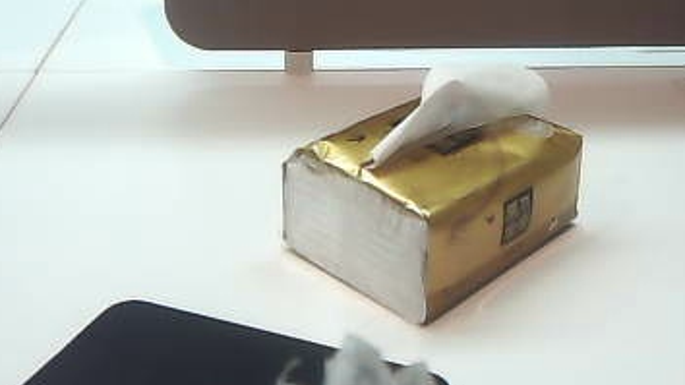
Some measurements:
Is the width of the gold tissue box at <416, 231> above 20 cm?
no

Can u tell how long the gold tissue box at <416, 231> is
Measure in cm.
about 15.0 cm

